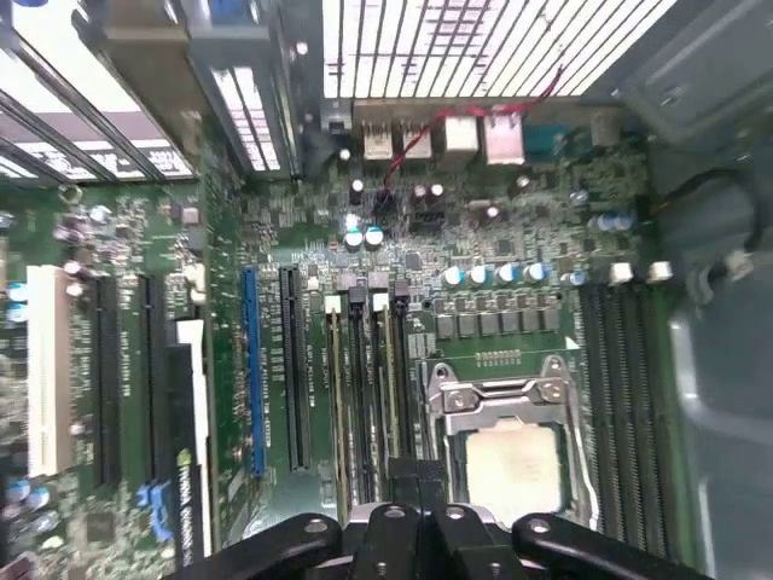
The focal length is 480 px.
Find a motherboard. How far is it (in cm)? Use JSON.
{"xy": [226, 349], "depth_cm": 16.6}
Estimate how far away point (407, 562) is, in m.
0.087
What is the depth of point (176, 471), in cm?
14.4
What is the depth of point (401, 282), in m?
0.207
